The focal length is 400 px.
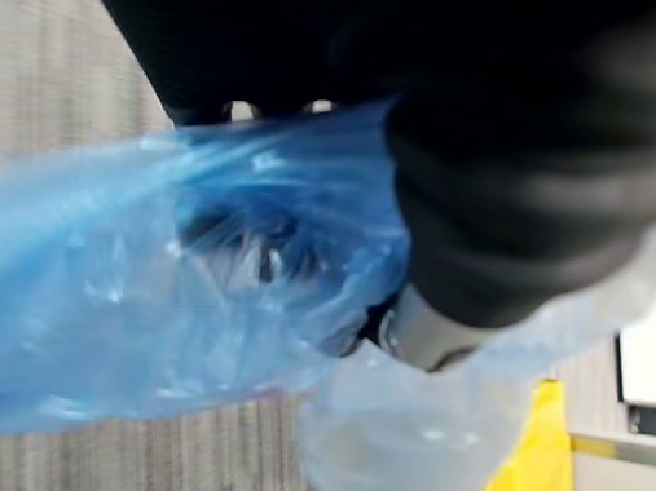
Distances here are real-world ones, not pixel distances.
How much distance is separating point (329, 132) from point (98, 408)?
0.365 ft

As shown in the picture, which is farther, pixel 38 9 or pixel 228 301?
pixel 38 9

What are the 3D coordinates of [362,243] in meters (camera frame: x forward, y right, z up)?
(0.119, 0.010, 0.000)

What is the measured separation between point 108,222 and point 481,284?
0.103 meters

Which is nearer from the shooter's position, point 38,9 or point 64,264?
point 64,264

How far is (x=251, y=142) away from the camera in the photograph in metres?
0.104

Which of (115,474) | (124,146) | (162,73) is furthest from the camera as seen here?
(115,474)

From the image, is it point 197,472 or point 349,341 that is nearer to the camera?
point 349,341

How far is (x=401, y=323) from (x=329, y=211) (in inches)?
1.59

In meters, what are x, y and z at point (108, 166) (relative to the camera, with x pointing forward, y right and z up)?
(0.113, -0.057, 0.020)

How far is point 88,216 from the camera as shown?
0.384 feet

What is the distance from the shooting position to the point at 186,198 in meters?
0.116

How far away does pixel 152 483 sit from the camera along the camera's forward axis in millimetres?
628

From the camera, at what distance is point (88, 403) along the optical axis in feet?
0.414

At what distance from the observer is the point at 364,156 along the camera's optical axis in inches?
4.06

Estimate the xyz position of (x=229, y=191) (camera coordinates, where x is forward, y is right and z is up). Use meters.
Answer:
(0.115, -0.027, 0.014)

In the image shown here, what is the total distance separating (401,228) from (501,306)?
46 millimetres

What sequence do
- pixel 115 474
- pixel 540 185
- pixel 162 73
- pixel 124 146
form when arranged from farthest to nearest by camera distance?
1. pixel 115 474
2. pixel 124 146
3. pixel 162 73
4. pixel 540 185

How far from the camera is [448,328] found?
83 mm

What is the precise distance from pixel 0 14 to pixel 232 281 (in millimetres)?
689

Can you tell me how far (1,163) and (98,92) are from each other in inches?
6.71

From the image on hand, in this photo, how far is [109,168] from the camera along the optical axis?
0.369 ft

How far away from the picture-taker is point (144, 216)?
119mm
